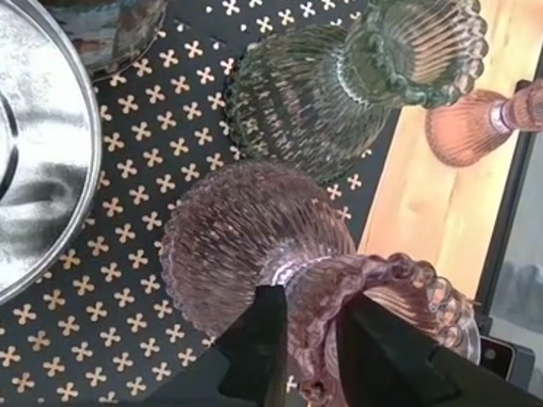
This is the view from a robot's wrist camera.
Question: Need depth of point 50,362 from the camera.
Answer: 17.3 centimeters

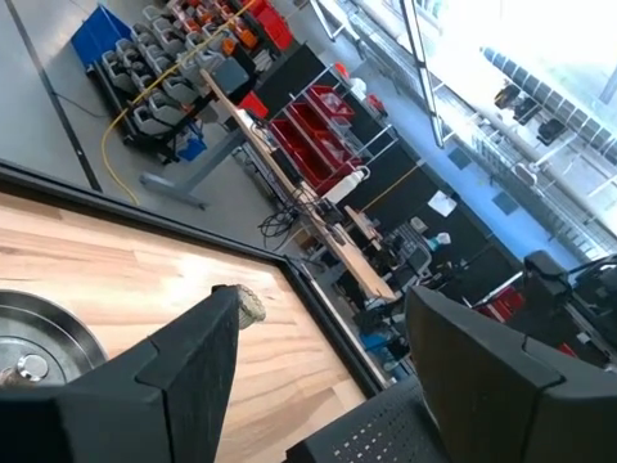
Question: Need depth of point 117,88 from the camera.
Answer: 308.5 centimeters

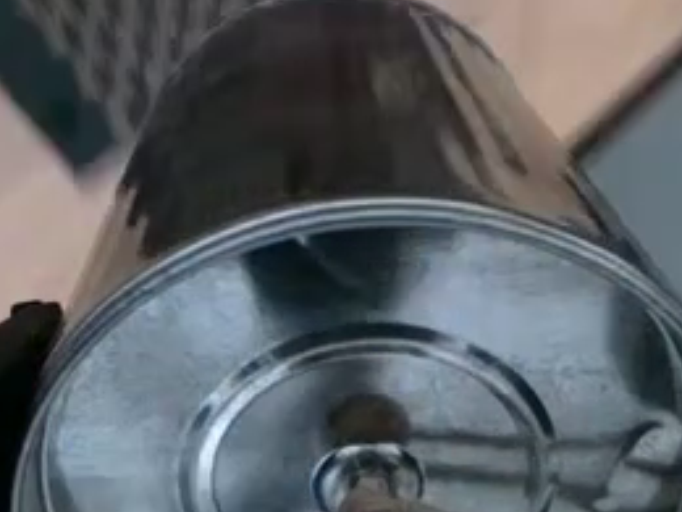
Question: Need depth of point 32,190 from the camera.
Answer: 39.7 centimeters

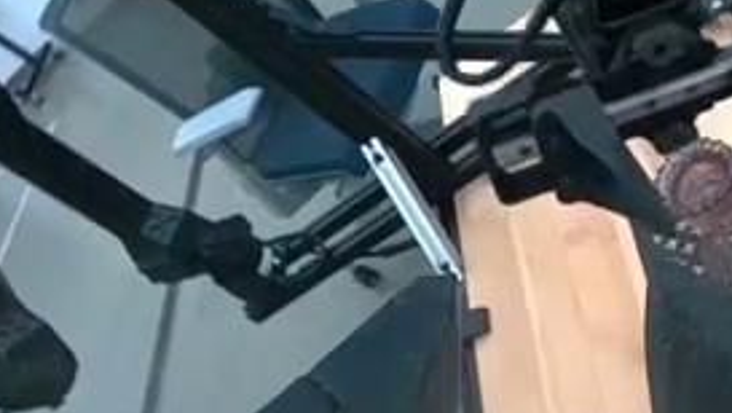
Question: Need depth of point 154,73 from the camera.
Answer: 219.5 centimeters

